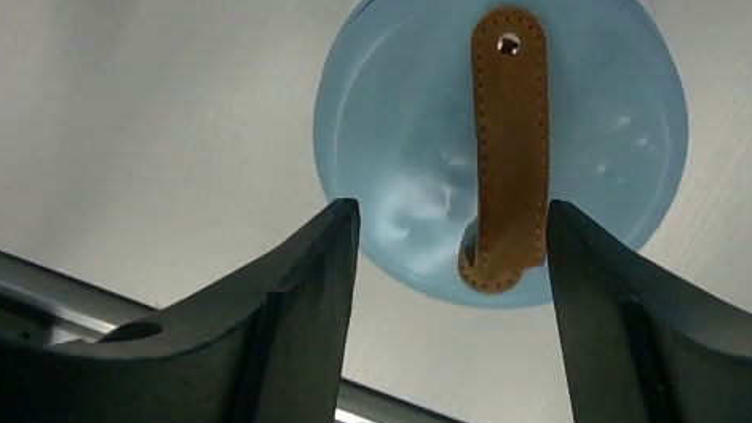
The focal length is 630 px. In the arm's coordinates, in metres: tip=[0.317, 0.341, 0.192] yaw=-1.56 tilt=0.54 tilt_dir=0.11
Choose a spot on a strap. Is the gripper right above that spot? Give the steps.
Strap: pixel (510, 126)
Spot straight below the gripper: (456, 178)
Offset right in the image ≈ 0.014 m
Offset up in the image ≈ 0.018 m
Image right, in the arm's axes = (cos(yaw), sin(yaw)) = (cos(-1.56), sin(-1.56)) = (0.011, -1.000)
Image up, in the arm's axes = (-sin(yaw), cos(yaw)) = (1.000, 0.011)
Move = offset right · image right + offset up · image up = 0.014 · (0.011, -1.000) + 0.018 · (1.000, 0.011) = (0.018, -0.014) m
Target = tip + move = (0.317, 0.341) + (0.018, -0.014) = (0.335, 0.327) m
Length of the move = √(0.018² + (-0.014)²) = 0.023 m
Lined up (within 0.02 m)? 0.023 ≥ 0.02, so no
